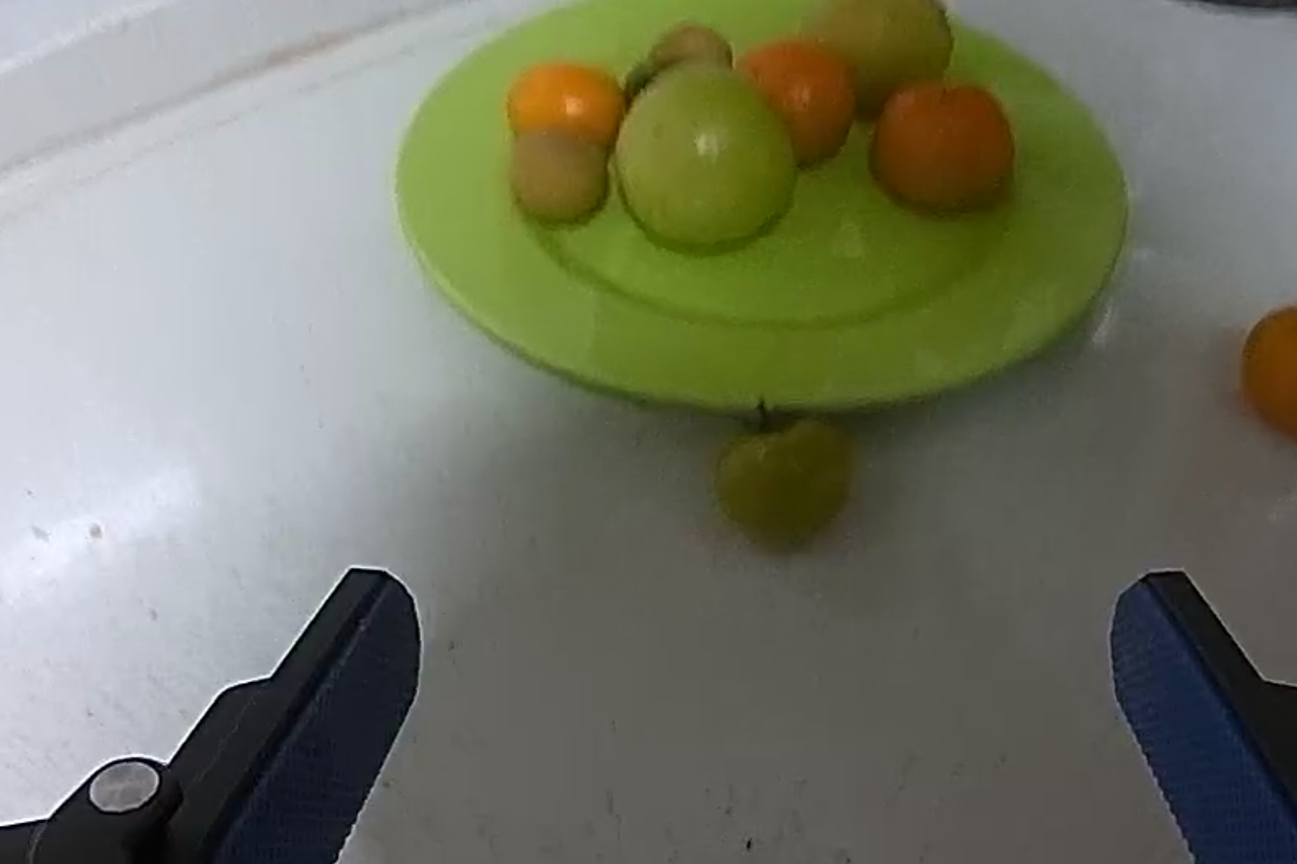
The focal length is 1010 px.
The green plate sits 27.5 cm from the camera.
From the lens, the yellow-green fruit at (880, 22) is about 31.6 cm away.
A grasp on the green apple at (698, 155) requires a jaw opening of about 4.7 cm.
